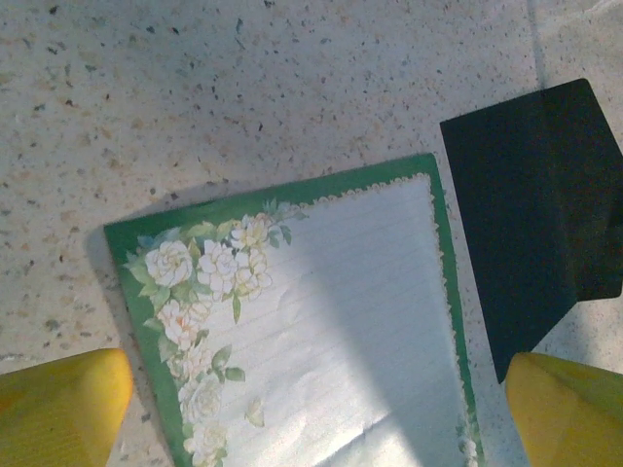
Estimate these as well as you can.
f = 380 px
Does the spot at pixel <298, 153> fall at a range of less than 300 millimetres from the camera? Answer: Yes
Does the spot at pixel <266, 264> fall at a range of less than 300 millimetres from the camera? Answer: Yes
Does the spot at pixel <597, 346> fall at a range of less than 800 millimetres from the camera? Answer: Yes
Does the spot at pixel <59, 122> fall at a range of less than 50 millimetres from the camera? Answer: No
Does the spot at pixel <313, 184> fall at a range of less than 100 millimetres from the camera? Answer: No
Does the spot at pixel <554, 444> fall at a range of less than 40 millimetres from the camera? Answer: No
